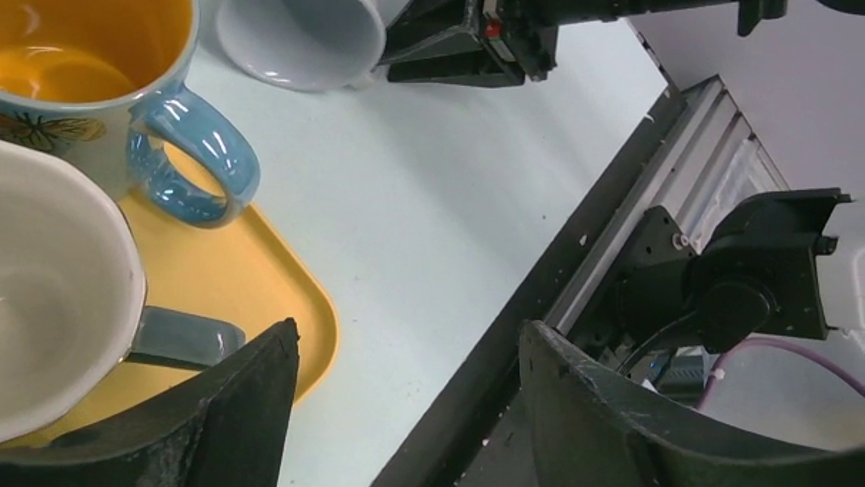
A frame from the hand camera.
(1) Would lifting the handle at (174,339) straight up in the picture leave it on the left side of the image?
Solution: yes
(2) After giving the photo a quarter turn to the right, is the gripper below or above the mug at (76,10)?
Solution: below
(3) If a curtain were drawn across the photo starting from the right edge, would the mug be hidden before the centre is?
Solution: no
